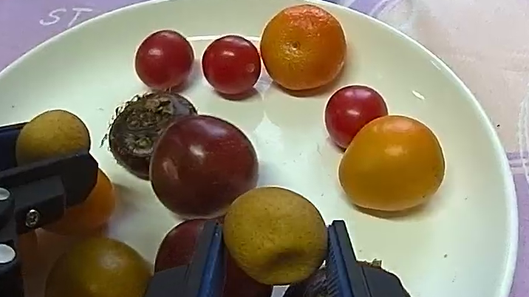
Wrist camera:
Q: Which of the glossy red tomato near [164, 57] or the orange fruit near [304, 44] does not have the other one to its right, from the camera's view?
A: the orange fruit
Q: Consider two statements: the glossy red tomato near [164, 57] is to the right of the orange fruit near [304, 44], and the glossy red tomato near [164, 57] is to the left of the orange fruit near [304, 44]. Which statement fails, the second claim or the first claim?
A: the first claim
